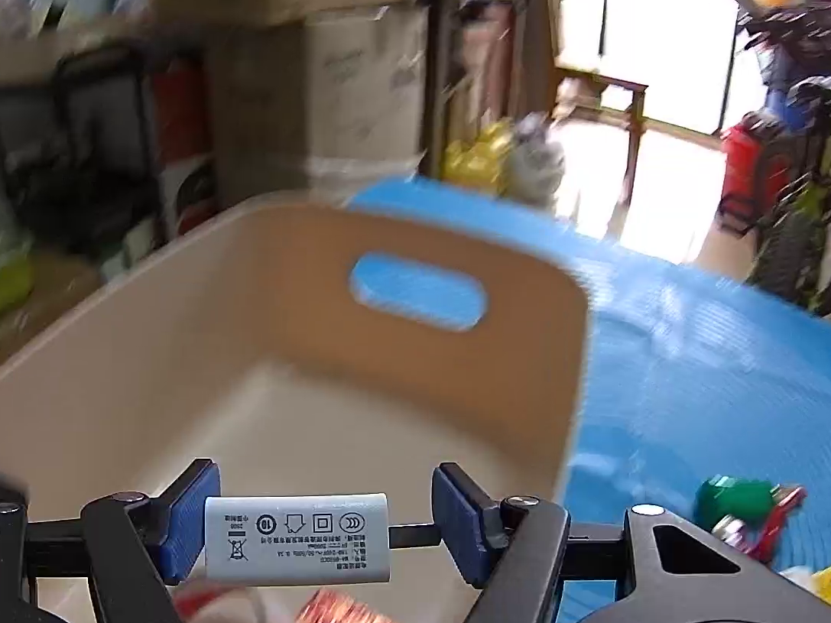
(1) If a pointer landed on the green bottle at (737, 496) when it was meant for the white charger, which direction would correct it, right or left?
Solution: Left.
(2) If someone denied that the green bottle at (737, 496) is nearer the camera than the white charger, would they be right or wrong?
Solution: Right.
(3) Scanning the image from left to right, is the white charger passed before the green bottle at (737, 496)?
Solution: Yes.
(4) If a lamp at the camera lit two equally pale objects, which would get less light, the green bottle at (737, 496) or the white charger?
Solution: The green bottle.
